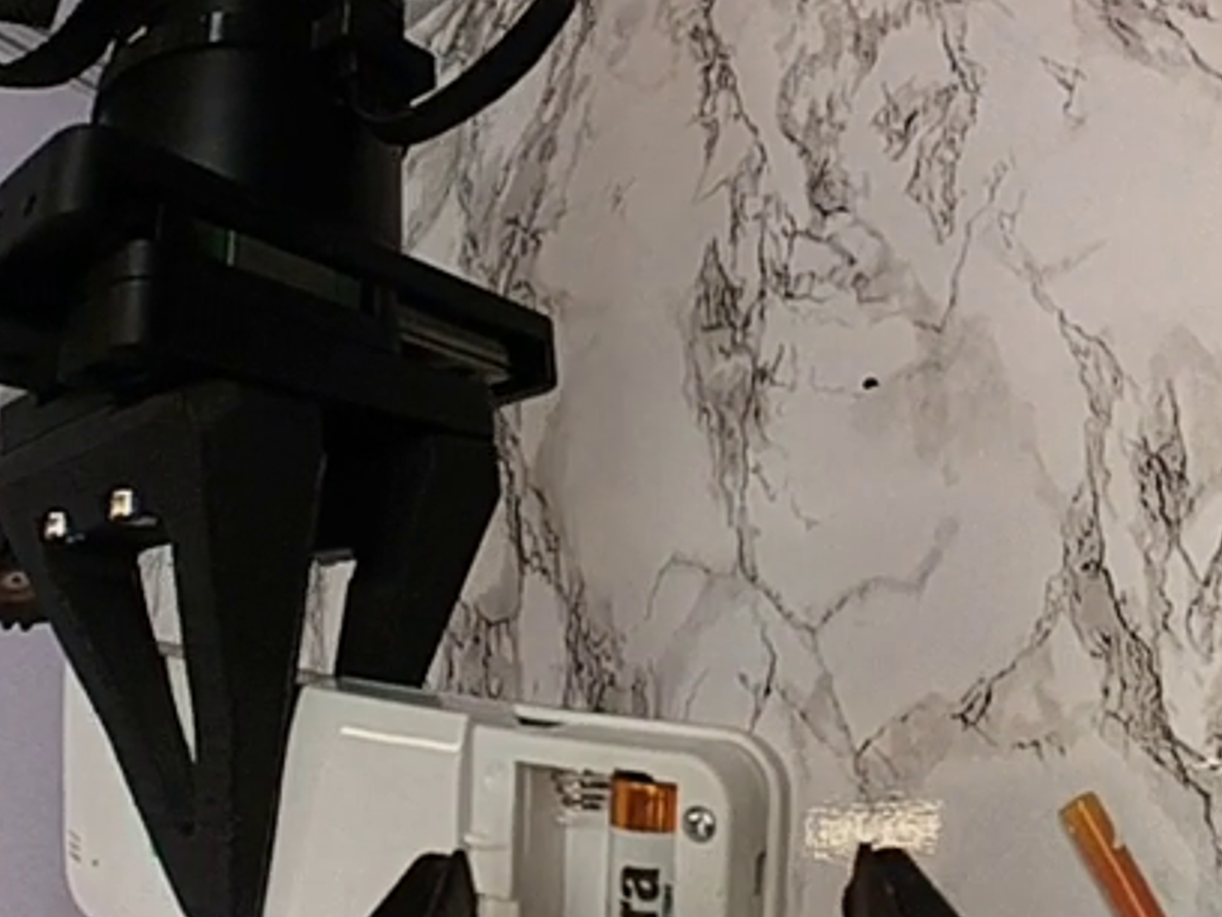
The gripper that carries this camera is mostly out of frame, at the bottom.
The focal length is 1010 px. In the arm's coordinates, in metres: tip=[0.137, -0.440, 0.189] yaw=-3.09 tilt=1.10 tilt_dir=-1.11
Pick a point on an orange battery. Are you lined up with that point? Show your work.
Orange battery: pixel (1121, 879)
Going straight down, the gripper lands at: (696, 900)
Gap right in the image ≈ 0.002 m
Gap up in the image ≈ -0.003 m
Image right, in the arm's axes = (cos(yaw), sin(yaw)) = (cos(-3.09), sin(-3.09)) = (-0.999, -0.052)
Image up, in the arm's axes = (-sin(yaw), cos(yaw)) = (0.052, -0.999)
Move = gap right × image right + gap up × image up = 0.002 × (-0.999, -0.052) + (-0.003) × (0.052, -0.999) = (-0.002, 0.003) m
Goal = tip + move = (0.137, -0.440) + (-0.002, 0.003) = (0.135, -0.437) m
Length of the move = √((-0.002)² + 0.003²) = 0.004 m
Lined up (within 0.02 m)? 0.004 < 0.02, so yes
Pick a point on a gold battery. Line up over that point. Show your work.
Gold battery: pixel (642, 885)
Going straight down, the gripper lands at: (696, 900)
Gap right in the image ≈ -0.006 m
Gap up in the image ≈ 0.001 m
Image right, in the arm's axes = (cos(yaw), sin(yaw)) = (cos(-3.09), sin(-3.09)) = (-0.999, -0.052)
Image up, in the arm's axes = (-sin(yaw), cos(yaw)) = (0.052, -0.999)
Move = gap right × image right + gap up × image up = -0.006 × (-0.999, -0.052) + 0.001 × (0.052, -0.999) = (0.006, -0.001) m
Goal = tip + move = (0.137, -0.440) + (0.006, -0.001) = (0.143, -0.441) m
Length of the move = √(0.006² + (-0.001)²) = 0.006 m
Lined up before moving (within 0.02 m)? 0.006 < 0.02, so yes
